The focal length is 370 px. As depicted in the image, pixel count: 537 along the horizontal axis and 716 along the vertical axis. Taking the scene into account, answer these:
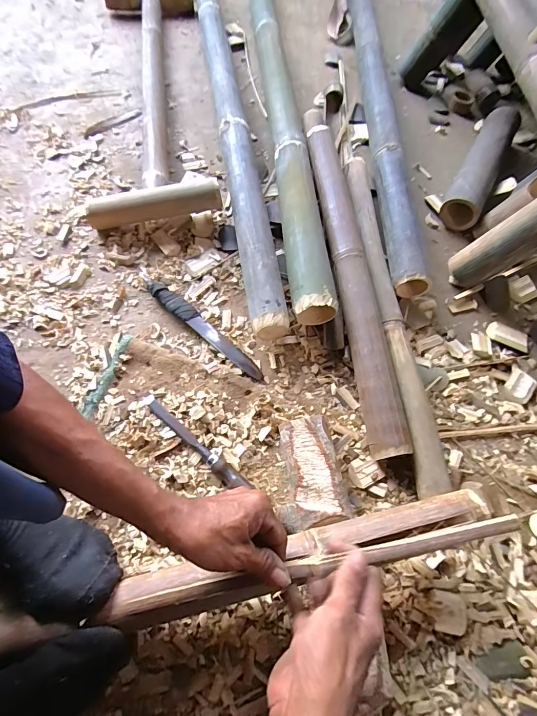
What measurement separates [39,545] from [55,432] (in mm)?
223

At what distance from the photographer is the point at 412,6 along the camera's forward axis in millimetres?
1152

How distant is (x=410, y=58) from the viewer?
92.9 cm

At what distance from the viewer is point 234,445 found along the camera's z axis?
0.553m

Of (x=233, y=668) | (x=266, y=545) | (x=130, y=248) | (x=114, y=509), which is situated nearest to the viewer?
(x=114, y=509)

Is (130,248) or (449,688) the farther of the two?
(130,248)

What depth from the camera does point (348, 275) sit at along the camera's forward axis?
624 mm

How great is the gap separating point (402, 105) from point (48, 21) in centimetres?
93.7

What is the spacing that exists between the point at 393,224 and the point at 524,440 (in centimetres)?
42.1

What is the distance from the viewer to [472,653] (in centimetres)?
47.7

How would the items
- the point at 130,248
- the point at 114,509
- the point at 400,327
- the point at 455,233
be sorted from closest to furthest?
1. the point at 114,509
2. the point at 400,327
3. the point at 130,248
4. the point at 455,233

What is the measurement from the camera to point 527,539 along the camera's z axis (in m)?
0.540

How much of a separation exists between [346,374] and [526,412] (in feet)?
0.965

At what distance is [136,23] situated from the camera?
956mm

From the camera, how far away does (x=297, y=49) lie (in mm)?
1015

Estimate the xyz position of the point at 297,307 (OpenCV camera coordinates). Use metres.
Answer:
(0.045, -0.080, 0.589)

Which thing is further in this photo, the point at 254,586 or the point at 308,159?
the point at 308,159

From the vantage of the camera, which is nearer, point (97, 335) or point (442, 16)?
point (97, 335)

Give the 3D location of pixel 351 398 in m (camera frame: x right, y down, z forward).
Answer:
(0.131, 0.064, 0.599)

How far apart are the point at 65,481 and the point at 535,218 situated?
72.2 centimetres

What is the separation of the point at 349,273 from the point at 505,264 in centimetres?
26.9

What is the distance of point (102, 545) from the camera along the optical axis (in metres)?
0.461

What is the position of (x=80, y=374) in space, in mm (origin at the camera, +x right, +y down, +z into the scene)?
(-300, 26, 576)
